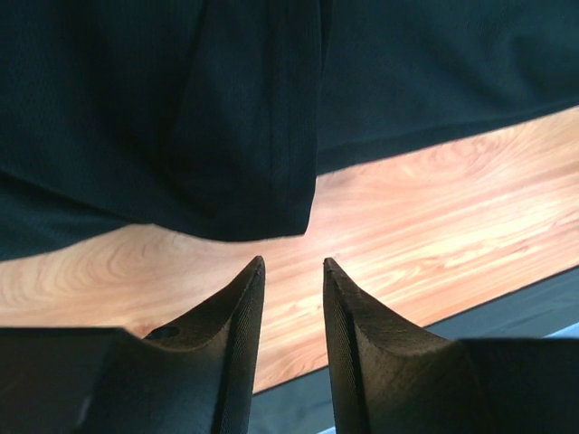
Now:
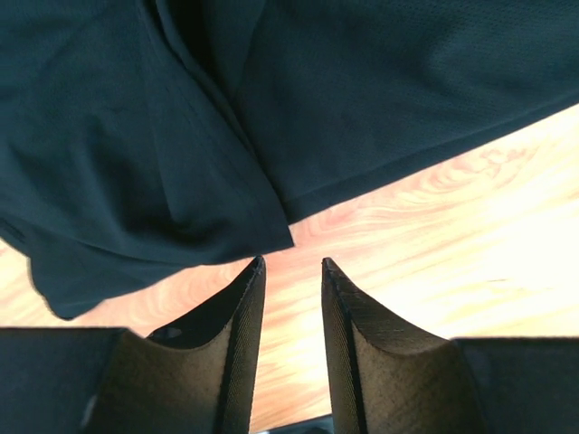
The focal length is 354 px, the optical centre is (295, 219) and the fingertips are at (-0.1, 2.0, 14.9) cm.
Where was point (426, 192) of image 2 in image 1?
[421, 168]
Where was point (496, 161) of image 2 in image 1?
[478, 150]
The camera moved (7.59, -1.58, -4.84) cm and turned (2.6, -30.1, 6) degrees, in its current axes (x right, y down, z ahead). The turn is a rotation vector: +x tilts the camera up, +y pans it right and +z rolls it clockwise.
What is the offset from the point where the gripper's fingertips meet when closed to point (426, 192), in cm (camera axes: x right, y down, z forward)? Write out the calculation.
Match in image 1: (421, 168)
Lens distortion: small
Corrected for the turn = (421, 168) rotated by (-2.6, 30.1, -6) degrees = (699, 134)
Parallax in x = 699 − 426 = 273 px
Pixels from centre = 699 − 295 = 404 px
Depth = (focal length × move right − pixels from centre × move ahead) / parallax = (354 × 7.59 − 404 × (-4.84)) / 273 = (2686.86 − (-1955.36)) / 273 = 4642.22 / 273 = 17.0 cm
Right of the camera = (x − centre x) × depth / focal length = (426 − 295) × 17.0 / 354 = 6.3 cm
Down from the camera = (y − centre y) × depth / focal length = (192 − 219) × 17.0 / 354 = -1.3 cm
From the fingertips = (right, down, depth) − fingertips = (6.3, -1.3, 17.0) − (-0.1, 2.0, 14.9) = (6.4, -3.3, 2.1) cm
Would the fingertips close on that exact spot? no
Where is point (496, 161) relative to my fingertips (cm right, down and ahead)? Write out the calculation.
Match in image 1: (478, 150)
Lens distortion: small
Corrected for the turn = (478, 150) rotated by (-2.6, 30.1, -6) degrees = (826, 85)
Parallax in x = 826 − 496 = 330 px
Pixels from centre = 826 − 295 = 531 px
Depth = (focal length × move right − pixels from centre × move ahead) / parallax = (354 × 7.59 − 531 × (-4.84)) / 330 = (2686.86 − (-2570.04)) / 330 = 5256.9 / 330 = 15.9 cm
Right of the camera = (x − centre x) × depth / focal length = (496 − 295) × 15.9 / 354 = 9.0 cm
Down from the camera = (y − centre y) × depth / focal length = (161 − 219) × 15.9 / 354 = -2.6 cm
From the fingertips = (right, down, depth) − fingertips = (9.0, -2.6, 15.9) − (-0.1, 2.0, 14.9) = (9.1, -4.6, 1.0) cm
Would the fingertips close on that exact spot? no
